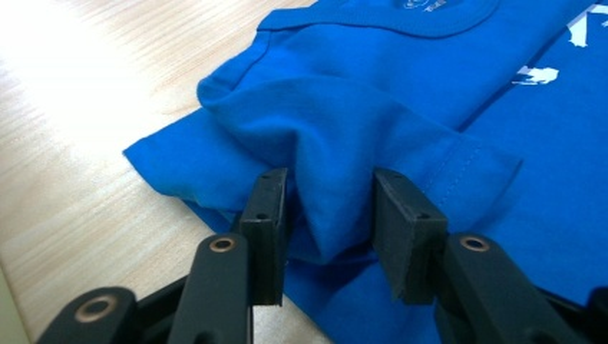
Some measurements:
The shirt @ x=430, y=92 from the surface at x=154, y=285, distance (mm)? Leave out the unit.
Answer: 128
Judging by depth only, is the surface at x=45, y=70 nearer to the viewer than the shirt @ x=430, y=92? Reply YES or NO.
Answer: NO
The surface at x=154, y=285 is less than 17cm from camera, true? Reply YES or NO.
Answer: YES
